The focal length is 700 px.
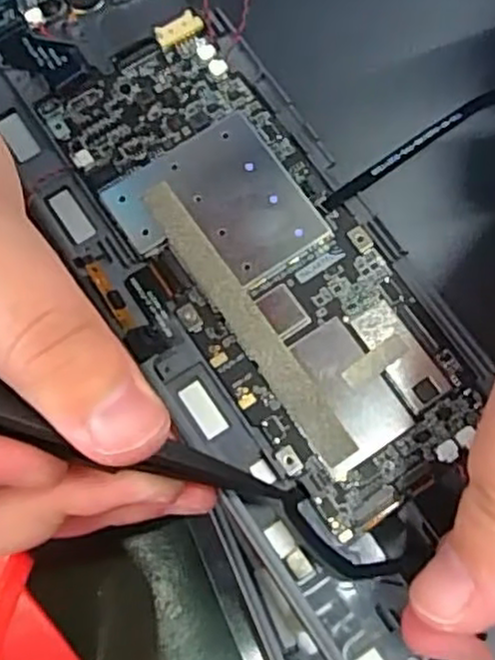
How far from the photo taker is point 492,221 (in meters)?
0.162

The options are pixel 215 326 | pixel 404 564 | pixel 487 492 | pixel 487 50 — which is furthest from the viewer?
pixel 487 50

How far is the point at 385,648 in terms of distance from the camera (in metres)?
0.131

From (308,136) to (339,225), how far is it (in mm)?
24

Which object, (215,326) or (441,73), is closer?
(215,326)

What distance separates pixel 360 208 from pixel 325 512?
0.070 m

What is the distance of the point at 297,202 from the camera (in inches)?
6.40

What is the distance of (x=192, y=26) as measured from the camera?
0.591ft

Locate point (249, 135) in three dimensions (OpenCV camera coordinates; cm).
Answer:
(0.1, -4.5, 16.9)

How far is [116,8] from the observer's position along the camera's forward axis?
18.5cm

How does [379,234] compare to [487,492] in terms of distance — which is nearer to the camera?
[487,492]

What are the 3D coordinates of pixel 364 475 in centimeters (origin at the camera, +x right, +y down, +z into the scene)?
(2.5, 3.1, 14.2)

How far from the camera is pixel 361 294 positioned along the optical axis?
0.156 m

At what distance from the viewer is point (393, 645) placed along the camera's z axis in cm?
13.0

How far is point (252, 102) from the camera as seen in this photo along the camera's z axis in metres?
0.173

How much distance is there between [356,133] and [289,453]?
7.9 centimetres

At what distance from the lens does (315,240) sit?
0.160 metres

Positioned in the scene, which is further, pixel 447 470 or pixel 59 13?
pixel 59 13

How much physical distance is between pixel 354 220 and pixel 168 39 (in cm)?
6.5

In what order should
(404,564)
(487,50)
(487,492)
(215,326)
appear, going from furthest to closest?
(487,50), (215,326), (404,564), (487,492)

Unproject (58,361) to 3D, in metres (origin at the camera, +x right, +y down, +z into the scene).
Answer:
(-0.029, 0.005, 0.112)

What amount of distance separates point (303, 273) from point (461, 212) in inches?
1.61

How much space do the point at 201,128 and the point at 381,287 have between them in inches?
2.26
